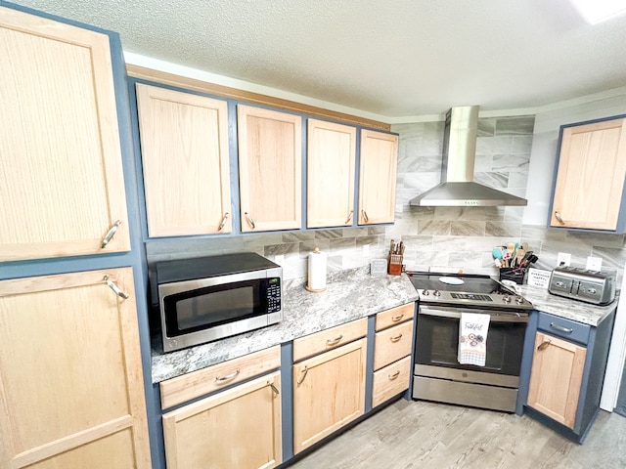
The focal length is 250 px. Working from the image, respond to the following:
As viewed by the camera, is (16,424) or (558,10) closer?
(16,424)

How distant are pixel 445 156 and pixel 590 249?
131 cm

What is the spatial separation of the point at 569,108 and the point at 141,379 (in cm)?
327

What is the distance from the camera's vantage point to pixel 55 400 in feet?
2.81

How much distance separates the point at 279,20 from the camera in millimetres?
1109

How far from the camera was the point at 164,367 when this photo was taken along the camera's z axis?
108 cm

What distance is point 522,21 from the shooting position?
1.11 metres

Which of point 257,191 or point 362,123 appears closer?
point 257,191

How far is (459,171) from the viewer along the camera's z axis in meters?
2.23

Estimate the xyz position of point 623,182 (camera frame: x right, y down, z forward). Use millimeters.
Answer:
(2004, -338, 1640)

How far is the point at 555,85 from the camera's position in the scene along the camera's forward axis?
1738 millimetres

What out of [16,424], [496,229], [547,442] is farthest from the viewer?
[496,229]

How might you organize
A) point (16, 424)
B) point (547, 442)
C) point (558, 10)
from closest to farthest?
point (16, 424)
point (558, 10)
point (547, 442)

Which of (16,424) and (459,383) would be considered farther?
(459,383)

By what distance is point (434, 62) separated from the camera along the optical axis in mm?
1435

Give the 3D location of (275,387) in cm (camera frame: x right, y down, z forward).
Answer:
(-20, 81, 134)

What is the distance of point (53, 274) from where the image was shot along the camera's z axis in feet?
2.66

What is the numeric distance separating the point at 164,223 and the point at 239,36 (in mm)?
968

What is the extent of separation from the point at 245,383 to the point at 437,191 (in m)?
1.98

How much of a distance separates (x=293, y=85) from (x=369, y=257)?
1581 mm

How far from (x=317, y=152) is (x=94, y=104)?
1.12 metres

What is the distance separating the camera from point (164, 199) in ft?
3.99

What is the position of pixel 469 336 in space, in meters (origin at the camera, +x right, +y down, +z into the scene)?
(1.12, 0.73, 1.82)
